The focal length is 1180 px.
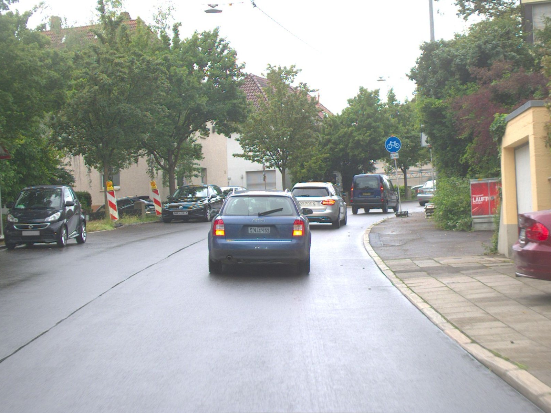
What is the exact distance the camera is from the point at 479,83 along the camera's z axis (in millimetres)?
34534

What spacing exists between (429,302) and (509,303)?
3.88 ft

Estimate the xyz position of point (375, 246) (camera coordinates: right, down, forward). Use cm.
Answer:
(227, 90, 2684)

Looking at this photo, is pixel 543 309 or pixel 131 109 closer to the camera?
pixel 543 309

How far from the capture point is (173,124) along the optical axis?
49611mm

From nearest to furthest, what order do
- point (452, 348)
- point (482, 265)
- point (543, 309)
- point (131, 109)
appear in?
point (452, 348), point (543, 309), point (482, 265), point (131, 109)

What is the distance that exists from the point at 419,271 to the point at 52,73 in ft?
44.4

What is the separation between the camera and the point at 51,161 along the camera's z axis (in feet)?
154

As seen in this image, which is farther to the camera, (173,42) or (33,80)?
(173,42)

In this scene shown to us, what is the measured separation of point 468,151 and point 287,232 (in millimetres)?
15669

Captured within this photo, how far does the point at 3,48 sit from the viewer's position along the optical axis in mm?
29531

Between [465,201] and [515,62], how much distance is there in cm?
394

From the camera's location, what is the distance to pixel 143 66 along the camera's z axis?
4378 centimetres

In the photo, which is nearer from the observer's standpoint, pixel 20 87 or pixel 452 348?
pixel 452 348

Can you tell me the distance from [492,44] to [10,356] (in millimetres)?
25890

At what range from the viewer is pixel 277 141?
66.2 m

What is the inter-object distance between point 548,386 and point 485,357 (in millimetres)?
1959

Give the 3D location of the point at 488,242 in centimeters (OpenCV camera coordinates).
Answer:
(472, 80, 2614)

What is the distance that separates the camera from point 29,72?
30.3 metres

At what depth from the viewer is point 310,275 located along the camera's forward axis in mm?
19358

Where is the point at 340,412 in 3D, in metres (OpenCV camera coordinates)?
(0.45, 1.41, 8.16)

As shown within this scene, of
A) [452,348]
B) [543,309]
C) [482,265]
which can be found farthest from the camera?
[482,265]

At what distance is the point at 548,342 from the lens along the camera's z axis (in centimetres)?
1105
